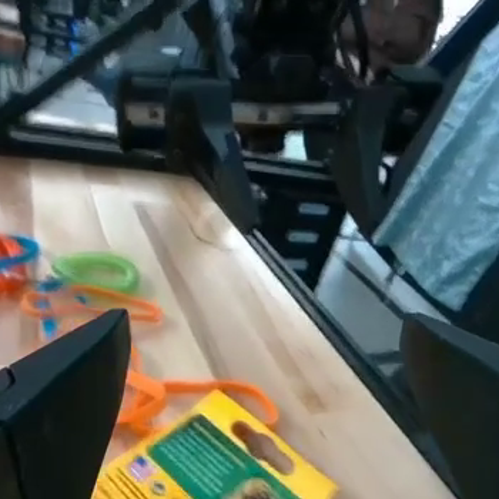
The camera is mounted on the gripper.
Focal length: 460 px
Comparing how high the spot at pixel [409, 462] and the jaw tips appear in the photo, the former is lower.
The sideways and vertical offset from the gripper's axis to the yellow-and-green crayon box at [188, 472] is 2.5 cm to the left and 9.0 cm down.
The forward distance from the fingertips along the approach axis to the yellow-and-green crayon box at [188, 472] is 5.0 cm.
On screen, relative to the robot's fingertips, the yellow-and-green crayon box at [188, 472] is lower.
